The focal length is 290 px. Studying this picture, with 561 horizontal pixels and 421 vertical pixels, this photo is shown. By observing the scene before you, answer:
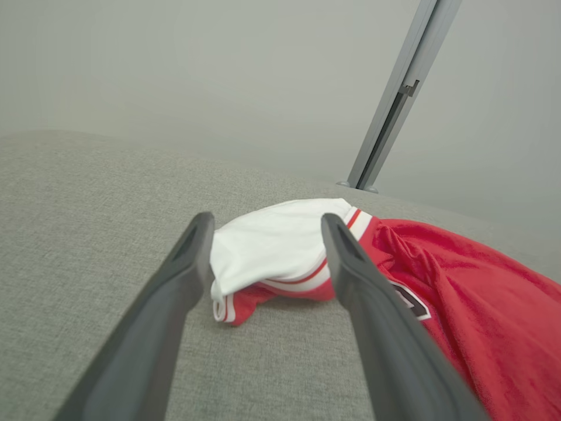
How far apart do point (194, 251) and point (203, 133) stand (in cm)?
63.5

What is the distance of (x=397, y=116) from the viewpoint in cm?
64.3

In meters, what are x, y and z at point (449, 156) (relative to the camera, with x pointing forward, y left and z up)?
(0.683, -0.408, 0.129)

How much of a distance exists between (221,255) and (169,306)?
0.352ft

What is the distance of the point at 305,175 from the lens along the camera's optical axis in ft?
2.36

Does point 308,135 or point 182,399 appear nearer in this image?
point 182,399

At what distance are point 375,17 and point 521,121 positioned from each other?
0.41 meters

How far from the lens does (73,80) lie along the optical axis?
610 millimetres

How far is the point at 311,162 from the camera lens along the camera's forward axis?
0.70m

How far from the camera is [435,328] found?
0.656 ft

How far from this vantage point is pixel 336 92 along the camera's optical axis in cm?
60.8

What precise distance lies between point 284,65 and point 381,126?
0.26 meters

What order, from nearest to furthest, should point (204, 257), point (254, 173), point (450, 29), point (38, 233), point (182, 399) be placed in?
point (204, 257) < point (182, 399) < point (38, 233) < point (254, 173) < point (450, 29)

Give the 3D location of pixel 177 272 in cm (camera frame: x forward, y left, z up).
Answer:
(7.6, 2.8, -1.7)

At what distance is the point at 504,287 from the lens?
0.841 feet

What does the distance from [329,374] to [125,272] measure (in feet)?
0.49

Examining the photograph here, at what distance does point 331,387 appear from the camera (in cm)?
16.6

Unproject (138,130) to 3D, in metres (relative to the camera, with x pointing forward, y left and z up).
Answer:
(0.668, 0.339, 0.192)

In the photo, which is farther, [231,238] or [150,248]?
[150,248]

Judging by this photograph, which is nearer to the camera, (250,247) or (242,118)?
(250,247)

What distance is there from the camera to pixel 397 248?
0.24m

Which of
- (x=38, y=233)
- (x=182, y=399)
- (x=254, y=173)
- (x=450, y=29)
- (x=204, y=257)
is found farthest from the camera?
(x=450, y=29)

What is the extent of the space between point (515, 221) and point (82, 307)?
96.6cm
